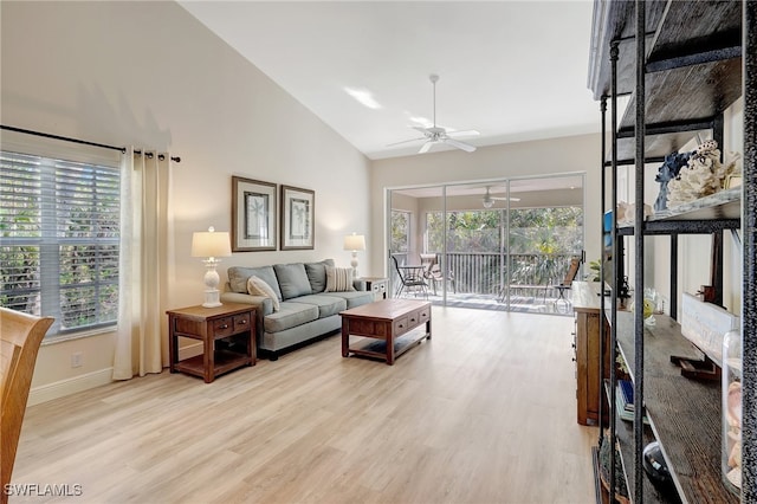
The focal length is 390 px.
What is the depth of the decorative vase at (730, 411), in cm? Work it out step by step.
Edges: (732, 330), (731, 489)
Physical size ≈ 31.1 cm
Apparent size = √((732 - 731)² + (489 - 330)²) = 159 px
Distance = focal length · physical size / apparent size = 390 · 31.1 / 159 = 76.3 cm
